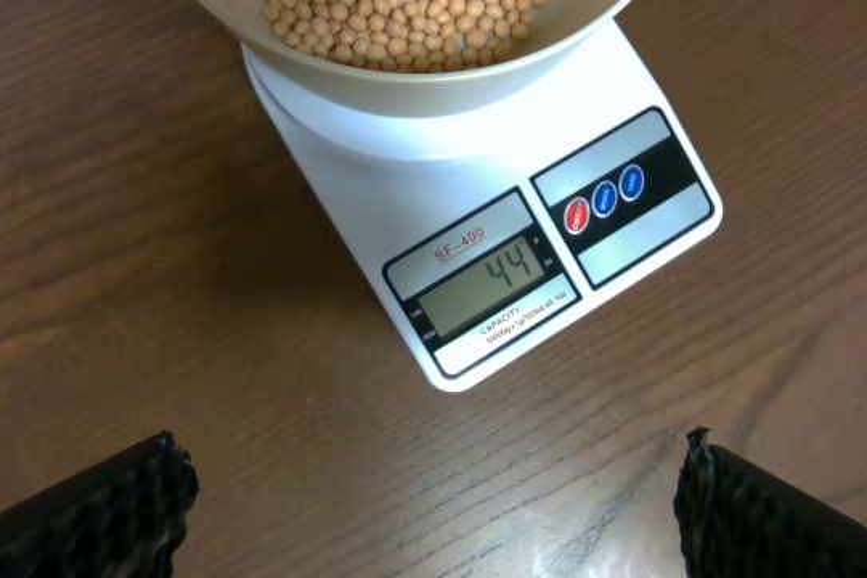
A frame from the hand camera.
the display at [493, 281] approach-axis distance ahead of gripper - 0.12 m.
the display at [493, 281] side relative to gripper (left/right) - Right.
